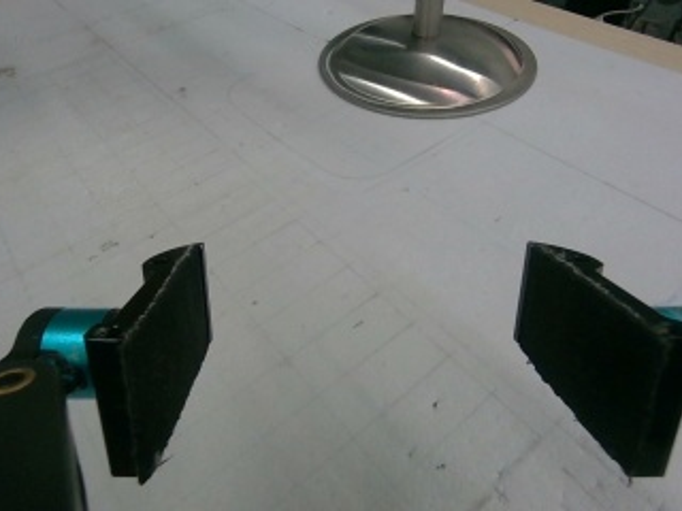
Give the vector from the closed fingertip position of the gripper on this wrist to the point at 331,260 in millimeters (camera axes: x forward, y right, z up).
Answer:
(98, -7, 6)

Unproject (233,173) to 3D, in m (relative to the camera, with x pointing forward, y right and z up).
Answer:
(0.251, -0.059, 0.045)

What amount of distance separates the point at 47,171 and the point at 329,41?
21.7 centimetres

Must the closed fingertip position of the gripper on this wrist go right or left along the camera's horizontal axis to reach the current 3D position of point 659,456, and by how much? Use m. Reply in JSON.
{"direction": "right", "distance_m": 0.045}

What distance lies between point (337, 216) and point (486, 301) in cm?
8.0

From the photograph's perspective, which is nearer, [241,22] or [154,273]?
[154,273]

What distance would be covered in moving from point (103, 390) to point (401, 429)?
117 mm

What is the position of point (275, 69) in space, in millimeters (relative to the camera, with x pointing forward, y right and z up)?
(325, -46, 132)

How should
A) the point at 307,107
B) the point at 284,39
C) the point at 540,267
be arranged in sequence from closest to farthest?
the point at 540,267
the point at 307,107
the point at 284,39

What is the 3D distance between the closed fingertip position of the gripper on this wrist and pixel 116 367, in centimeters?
5.9

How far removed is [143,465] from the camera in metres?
0.071

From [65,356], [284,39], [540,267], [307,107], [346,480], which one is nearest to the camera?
[65,356]

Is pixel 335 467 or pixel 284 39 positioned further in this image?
pixel 284 39

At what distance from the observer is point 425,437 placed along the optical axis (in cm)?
15.9

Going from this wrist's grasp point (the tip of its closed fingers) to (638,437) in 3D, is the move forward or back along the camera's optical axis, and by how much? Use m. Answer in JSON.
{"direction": "back", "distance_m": 0.040}

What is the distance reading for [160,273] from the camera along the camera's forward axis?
85 mm

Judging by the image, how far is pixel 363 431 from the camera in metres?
0.160

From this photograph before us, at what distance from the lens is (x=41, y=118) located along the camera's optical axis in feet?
0.964

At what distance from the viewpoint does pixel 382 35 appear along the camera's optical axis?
13.03 inches

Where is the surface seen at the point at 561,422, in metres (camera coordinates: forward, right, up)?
(0.163, 0.075, -0.057)

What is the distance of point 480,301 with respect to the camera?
0.196 m

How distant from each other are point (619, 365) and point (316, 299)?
0.133 metres

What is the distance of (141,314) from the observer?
0.073 m

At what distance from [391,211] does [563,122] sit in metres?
0.129

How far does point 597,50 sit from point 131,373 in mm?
376

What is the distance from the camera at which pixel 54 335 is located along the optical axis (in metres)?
0.072

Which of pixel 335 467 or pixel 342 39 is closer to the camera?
pixel 335 467
